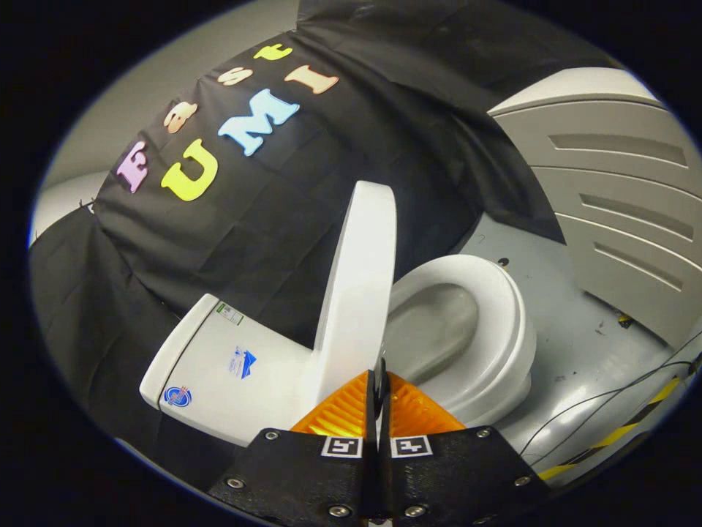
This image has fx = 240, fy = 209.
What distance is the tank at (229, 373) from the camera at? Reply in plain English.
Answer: Measured from the camera, the tank at (229, 373) is 36.5 cm away.
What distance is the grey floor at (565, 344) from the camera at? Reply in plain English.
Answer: Measured from the camera, the grey floor at (565, 344) is 41.9 cm away.
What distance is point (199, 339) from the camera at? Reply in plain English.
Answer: Measured from the camera, point (199, 339) is 37.8 cm away.
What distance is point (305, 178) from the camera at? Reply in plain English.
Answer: Measured from the camera, point (305, 178) is 93.2 cm away.
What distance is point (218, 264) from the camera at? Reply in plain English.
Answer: Measured from the camera, point (218, 264) is 97.3 cm away.
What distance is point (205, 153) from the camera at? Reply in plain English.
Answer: Measured from the camera, point (205, 153) is 84.2 cm away.
